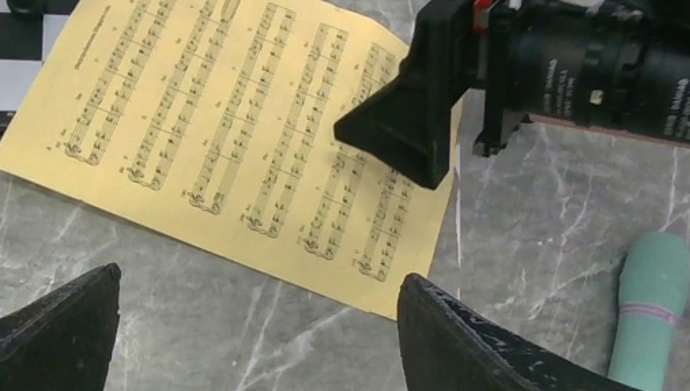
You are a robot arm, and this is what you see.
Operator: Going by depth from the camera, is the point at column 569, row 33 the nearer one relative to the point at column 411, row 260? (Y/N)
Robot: Y
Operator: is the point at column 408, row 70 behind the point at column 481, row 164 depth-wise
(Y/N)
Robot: N
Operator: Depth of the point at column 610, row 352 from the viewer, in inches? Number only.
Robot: 18
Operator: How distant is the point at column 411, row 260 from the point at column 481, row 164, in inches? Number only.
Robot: 4
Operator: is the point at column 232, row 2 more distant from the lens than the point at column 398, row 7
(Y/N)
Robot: N
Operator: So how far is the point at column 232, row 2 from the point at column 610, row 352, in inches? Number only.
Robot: 15
